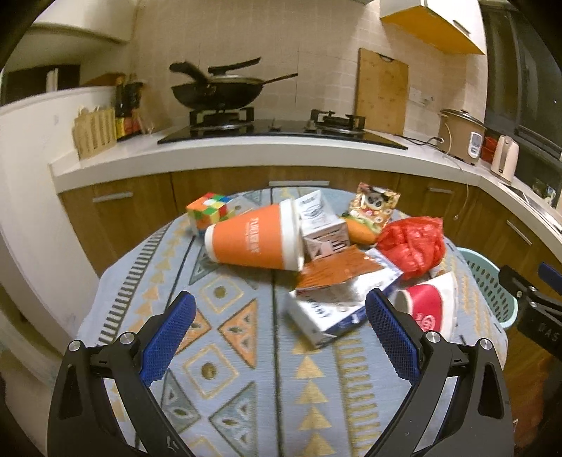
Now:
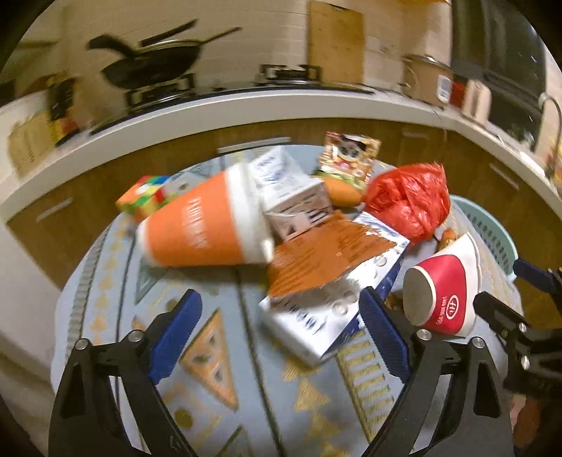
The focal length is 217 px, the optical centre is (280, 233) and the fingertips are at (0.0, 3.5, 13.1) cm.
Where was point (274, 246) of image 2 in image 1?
[304, 262]
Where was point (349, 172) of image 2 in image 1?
[371, 218]
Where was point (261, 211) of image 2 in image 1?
[300, 236]
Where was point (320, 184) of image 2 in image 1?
[343, 223]
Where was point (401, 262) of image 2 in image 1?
[394, 287]
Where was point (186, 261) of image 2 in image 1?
[239, 261]
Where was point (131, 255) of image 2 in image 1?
[189, 249]
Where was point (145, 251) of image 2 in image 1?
[208, 248]
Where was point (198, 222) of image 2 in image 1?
[255, 235]
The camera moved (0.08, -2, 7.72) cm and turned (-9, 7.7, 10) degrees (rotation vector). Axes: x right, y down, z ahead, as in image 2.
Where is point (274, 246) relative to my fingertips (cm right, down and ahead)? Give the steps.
Same point in image 1: (304, 262)
Lens distortion: small
With the camera's turn undone = (304, 262) rotated by (9, -7.7, -10) degrees = (276, 226)
Disparity in y = 226 − 246 = -20 px
Pixels from centre = 226 − 233 = -7 px
Depth = (focal length × move down − pixels from centre × move ahead) ÷ disparity = (217 × (-2) − (-7) × 7.72) ÷ (-20) = (-434 − (-54.04)) ÷ (-20) = -379.96 ÷ (-20) = 19.0 cm
Right of the camera = (x − centre x) × depth ÷ focal length = (274 − 280) × 19.0 ÷ 217 = -0.5 cm
Down from the camera = (y − centre y) × depth ÷ focal length = (246 − 233) × 19.0 ÷ 217 = 1.1 cm
Offset = (right, down, depth) − fingertips = (-0.5, 1.1, 19.0) − (0.0, 3.5, 13.1) = (-0.5, -2.4, 5.9) cm
Between the fingers? no
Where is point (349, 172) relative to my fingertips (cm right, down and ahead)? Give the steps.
Same point in image 1: (371, 218)
Lens distortion: too large to triangulate
Estimated depth ≈ 29.8 cm
Right of the camera ≈ 10.0 cm
Down from the camera ≈ -8.9 cm
Offset = (right, down, depth) − fingertips = (10.0, -8.9, 29.8) − (0.0, 3.5, 13.1) = (10.0, -12.4, 16.7) cm
Between the fingers? no
